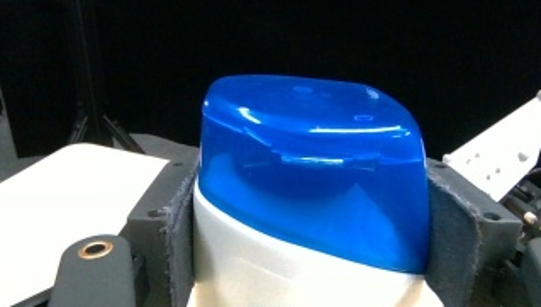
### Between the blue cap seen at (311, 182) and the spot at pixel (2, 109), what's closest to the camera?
blue cap seen at (311, 182)

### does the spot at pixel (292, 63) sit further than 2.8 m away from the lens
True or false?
False

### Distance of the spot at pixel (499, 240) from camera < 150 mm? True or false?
True

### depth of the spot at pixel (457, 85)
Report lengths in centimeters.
107.2

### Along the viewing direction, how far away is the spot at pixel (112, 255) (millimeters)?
65

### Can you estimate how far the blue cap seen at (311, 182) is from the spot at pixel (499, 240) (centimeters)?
3.8

